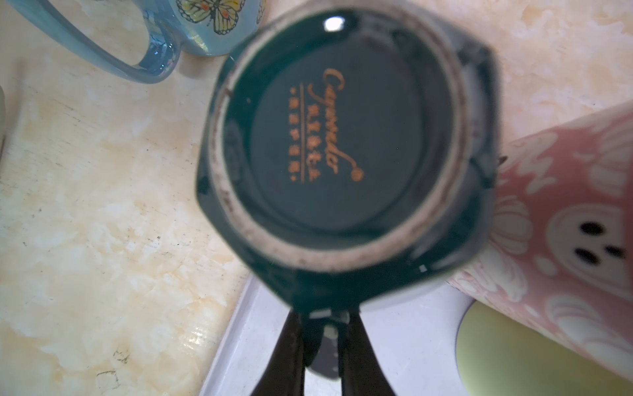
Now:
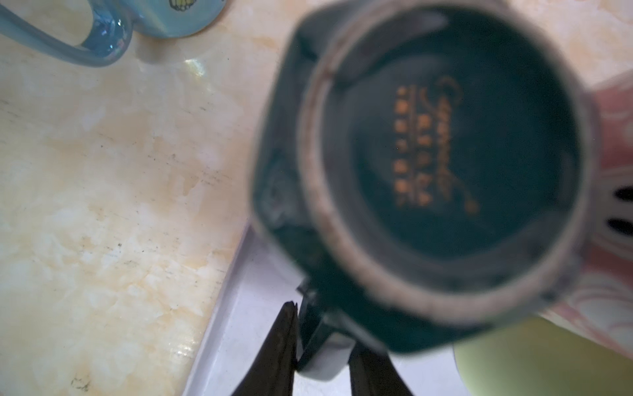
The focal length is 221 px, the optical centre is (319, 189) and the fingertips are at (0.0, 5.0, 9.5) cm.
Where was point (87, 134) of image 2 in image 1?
[136, 138]
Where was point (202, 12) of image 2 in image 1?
[240, 34]
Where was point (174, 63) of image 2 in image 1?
[211, 78]
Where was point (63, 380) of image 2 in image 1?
[106, 352]
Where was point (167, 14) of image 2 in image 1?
[210, 36]
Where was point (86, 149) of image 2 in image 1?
[134, 152]
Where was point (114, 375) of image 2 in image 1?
[149, 351]
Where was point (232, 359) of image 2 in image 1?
[251, 348]
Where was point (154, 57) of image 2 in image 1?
[195, 72]
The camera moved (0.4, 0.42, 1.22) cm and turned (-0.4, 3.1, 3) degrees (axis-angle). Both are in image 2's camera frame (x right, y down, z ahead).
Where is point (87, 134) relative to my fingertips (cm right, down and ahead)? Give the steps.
Match in image 1: (136, 138)
Lens distortion: small
With the camera's turn undone = (136, 138) rotated by (0.4, -3.1, -3) degrees = (112, 144)
Shift in x = 112 − 87 = 25 px
Pixels from centre = 112 − 319 = -207 px
Depth = (focal length × move right − pixels from centre × move ahead) / shift = (221 × 0.4 − (-207) × 1.22) / 25 = (88.4 − (-252.54)) / 25 = 340.94 / 25 = 13.6 cm
Right of the camera ≈ -14.3 cm
Down from the camera ≈ -3.2 cm
Offset = (right, down, depth) − fingertips = (-14.3, -3.2, 13.6) − (0.0, 5.0, 9.5) = (-14.3, -8.2, 4.1) cm
Would the fingertips close on that exact spot? no
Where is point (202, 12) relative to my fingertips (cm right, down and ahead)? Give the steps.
Match in image 1: (240, 34)
Lens distortion: small
With the camera's turn undone = (240, 34) rotated by (0.4, -3.1, -3) degrees = (217, 33)
Shift in y = 33 − 12 = 21 px
Pixels from centre = 33 − 189 = -156 px
Depth = (focal length × move down − pixels from centre × move ahead) / shift = (221 × 0.42 − (-156) × 1.22) / 21 = (92.82 − (-190.32)) / 21 = 283.14 / 21 = 13.5 cm
Right of the camera ≈ -7.1 cm
Down from the camera ≈ -10.2 cm
Offset = (right, down, depth) − fingertips = (-7.1, -10.2, 13.5) − (0.0, 5.0, 9.5) = (-7.1, -15.2, 4.0) cm
Would the fingertips close on that exact spot? no
